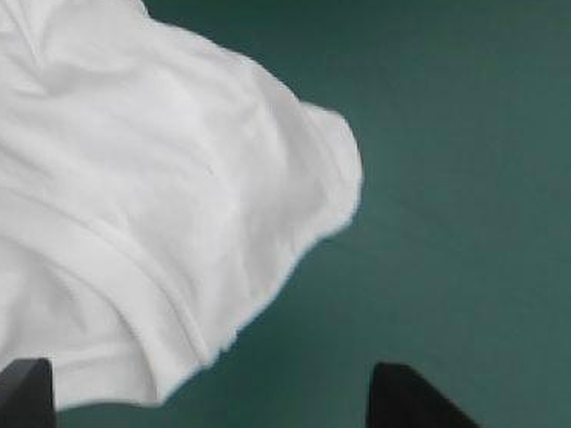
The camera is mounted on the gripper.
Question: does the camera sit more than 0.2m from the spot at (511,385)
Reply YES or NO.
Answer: YES

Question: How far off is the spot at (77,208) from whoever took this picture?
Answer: 0.277m

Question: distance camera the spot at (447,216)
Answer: 0.311m

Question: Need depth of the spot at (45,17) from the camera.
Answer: 0.297m

